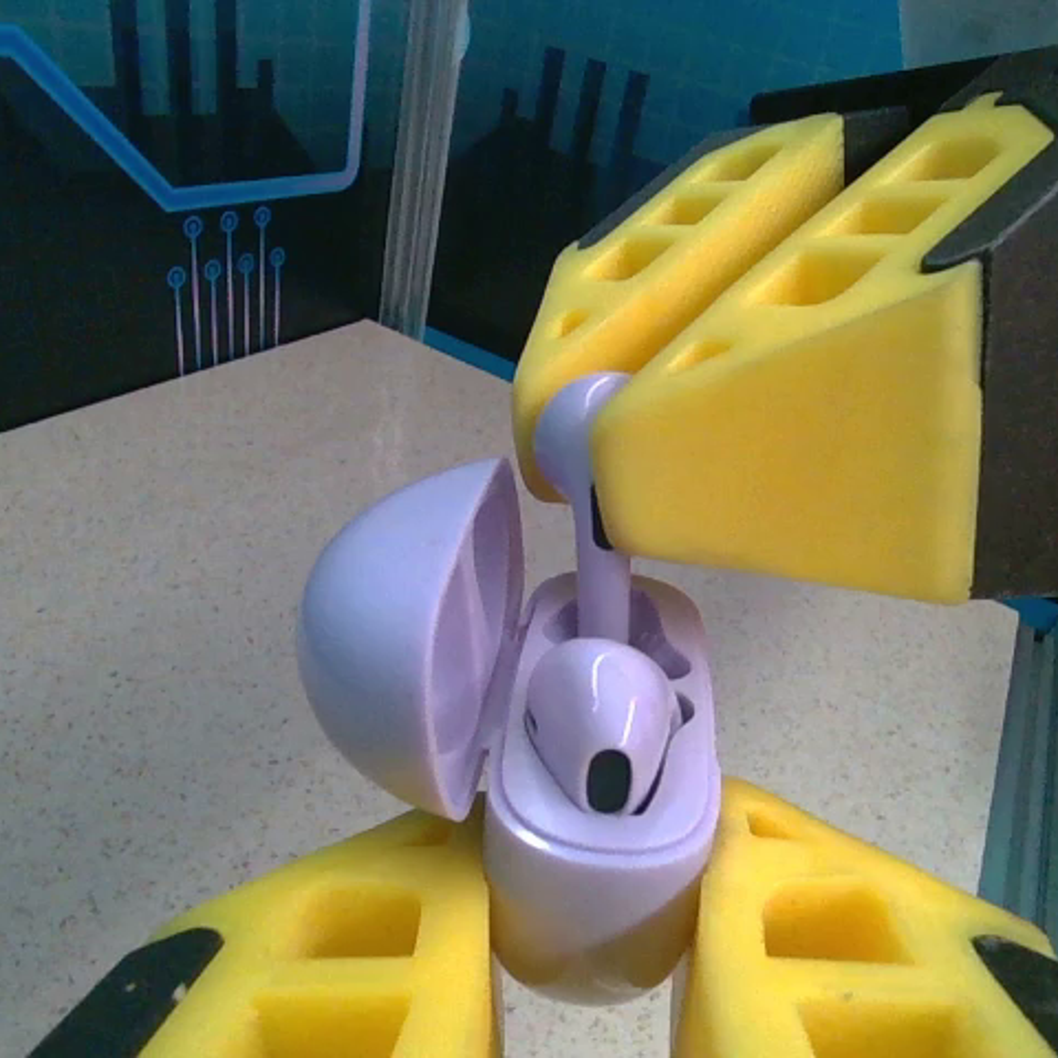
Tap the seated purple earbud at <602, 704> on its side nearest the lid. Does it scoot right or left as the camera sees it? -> right
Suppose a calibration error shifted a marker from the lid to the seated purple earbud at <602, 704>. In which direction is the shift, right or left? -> right
